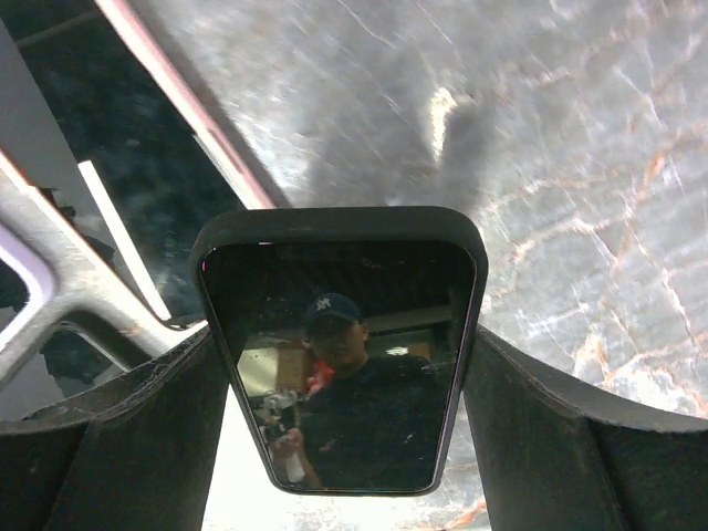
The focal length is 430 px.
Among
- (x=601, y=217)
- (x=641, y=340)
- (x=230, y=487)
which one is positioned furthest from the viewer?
(x=230, y=487)

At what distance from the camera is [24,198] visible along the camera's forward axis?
0.179 metres

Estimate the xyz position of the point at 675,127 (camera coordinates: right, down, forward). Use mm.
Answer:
(113, -49, 150)

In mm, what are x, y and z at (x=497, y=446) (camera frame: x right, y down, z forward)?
(35, 43, 104)

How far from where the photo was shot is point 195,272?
0.112 m

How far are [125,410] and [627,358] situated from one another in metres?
0.201

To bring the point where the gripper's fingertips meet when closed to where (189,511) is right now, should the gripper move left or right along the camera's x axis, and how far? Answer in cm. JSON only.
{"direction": "left", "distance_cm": 3.6}

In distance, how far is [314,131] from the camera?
0.524 feet

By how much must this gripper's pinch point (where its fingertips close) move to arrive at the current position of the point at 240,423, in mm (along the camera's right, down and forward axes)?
(-56, 61, 75)

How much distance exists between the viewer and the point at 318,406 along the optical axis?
14.9 centimetres

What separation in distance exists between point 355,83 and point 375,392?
107mm

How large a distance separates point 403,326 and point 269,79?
0.099 meters

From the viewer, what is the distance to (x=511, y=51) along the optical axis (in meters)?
0.144

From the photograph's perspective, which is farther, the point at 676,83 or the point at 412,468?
the point at 412,468

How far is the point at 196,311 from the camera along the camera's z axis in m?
0.194

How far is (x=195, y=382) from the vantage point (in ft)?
0.339

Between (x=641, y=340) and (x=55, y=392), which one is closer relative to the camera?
(x=641, y=340)

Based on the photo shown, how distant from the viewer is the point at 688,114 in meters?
0.148

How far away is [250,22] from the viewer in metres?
0.146

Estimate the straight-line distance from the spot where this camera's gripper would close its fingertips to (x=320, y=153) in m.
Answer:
0.066

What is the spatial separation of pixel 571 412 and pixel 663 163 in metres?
0.130

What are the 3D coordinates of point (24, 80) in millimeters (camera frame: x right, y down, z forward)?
(-116, -66, 151)

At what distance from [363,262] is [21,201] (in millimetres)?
161

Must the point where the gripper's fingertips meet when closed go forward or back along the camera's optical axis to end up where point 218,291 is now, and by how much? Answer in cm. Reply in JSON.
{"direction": "back", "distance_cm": 3.4}

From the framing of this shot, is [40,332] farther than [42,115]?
Yes

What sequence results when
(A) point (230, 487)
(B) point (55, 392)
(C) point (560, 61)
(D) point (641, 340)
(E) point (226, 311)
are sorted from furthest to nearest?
(A) point (230, 487)
(B) point (55, 392)
(D) point (641, 340)
(C) point (560, 61)
(E) point (226, 311)
